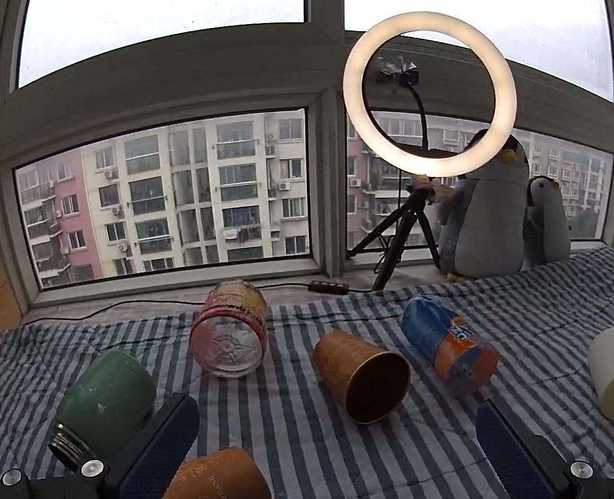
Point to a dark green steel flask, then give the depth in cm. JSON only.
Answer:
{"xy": [109, 405], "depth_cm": 24.4}

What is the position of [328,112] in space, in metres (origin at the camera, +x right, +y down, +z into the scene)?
(0.032, -0.237, 0.546)

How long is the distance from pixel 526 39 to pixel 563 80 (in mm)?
157

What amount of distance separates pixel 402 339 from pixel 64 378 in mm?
465

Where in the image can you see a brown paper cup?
(361,377)

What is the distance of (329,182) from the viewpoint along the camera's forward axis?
58.6cm

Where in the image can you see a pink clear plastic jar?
[229,339]

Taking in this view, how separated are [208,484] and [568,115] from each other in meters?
0.918

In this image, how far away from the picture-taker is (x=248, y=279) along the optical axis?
2.088ft

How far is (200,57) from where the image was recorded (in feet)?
1.563

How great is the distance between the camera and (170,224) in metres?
0.624

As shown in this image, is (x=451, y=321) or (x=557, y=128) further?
(x=557, y=128)

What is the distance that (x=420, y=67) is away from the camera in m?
0.505

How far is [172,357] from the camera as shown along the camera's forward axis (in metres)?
0.395

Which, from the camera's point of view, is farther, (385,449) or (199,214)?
(199,214)

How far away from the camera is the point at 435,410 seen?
0.290 metres

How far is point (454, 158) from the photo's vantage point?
458 millimetres

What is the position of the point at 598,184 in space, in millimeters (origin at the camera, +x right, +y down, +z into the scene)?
(859, -238, 721)

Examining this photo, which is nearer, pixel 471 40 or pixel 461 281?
pixel 471 40

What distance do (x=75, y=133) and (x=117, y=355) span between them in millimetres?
458

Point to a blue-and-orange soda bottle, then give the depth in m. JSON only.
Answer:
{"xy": [448, 347], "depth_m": 0.305}
